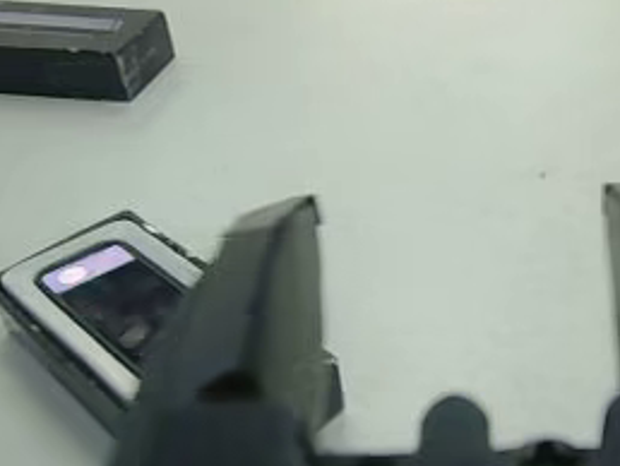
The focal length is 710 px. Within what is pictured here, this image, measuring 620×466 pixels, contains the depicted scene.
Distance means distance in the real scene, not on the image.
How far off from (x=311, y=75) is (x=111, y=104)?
0.320ft

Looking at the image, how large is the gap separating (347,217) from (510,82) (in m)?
0.137

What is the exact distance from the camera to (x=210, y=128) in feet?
1.156

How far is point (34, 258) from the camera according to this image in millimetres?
246

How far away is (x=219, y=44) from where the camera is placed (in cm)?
42.8

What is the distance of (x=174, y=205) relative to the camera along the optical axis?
0.306m

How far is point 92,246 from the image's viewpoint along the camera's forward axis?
0.247m

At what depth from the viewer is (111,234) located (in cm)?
25.1

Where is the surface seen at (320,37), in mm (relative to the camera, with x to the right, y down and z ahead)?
(7, -114, 424)

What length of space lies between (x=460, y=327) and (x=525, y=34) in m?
0.241

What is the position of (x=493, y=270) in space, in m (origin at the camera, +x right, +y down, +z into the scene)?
(0.066, 0.014, 0.251)

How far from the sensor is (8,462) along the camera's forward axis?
21.8 cm

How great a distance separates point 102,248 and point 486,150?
16.3 centimetres

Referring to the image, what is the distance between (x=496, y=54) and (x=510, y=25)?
0.040 meters

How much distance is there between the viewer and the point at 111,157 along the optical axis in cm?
34.0

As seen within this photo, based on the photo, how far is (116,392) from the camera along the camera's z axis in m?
0.199

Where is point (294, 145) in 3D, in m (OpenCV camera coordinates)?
(-0.006, -0.040, 0.334)
